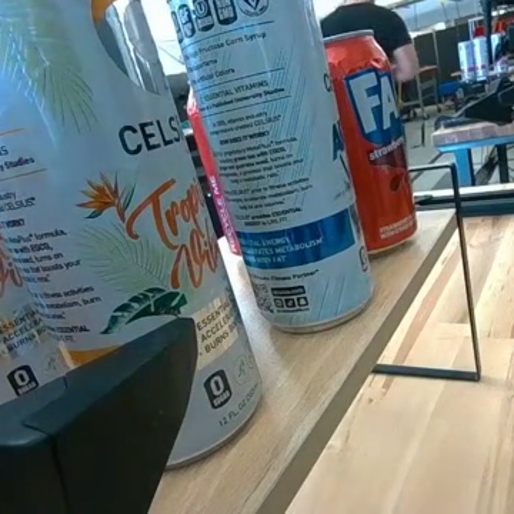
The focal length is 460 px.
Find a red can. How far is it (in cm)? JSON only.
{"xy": [359, 63], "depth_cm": 24.0}
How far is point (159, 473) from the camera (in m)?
0.089
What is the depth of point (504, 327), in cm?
43.3
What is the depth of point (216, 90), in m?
0.177
